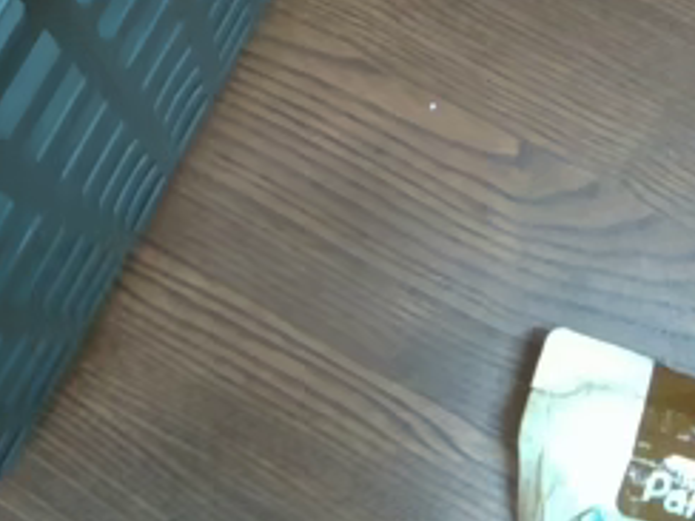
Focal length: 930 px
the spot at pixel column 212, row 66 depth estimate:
35.5 centimetres.
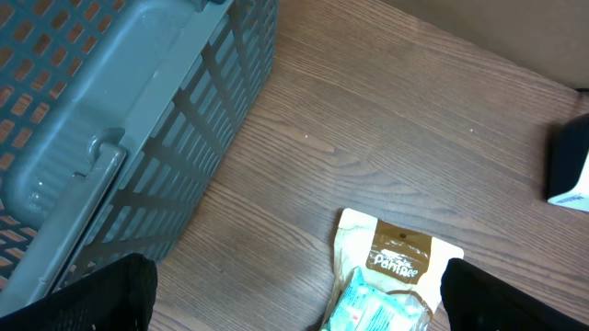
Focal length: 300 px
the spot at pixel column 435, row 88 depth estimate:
44.4 centimetres.
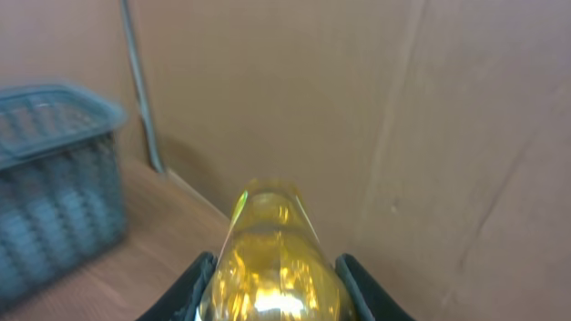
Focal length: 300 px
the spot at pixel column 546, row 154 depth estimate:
26.9 centimetres.
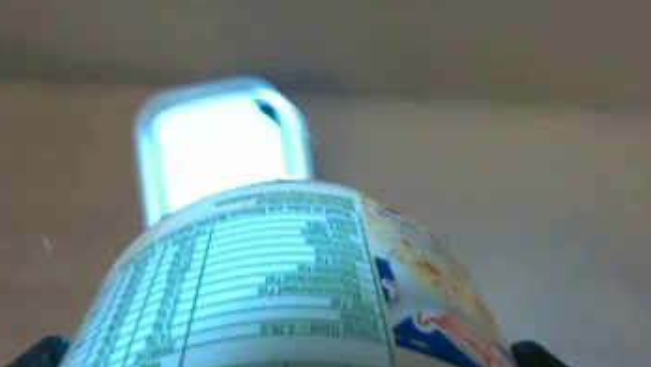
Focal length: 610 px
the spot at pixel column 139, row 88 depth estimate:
45.8 centimetres.
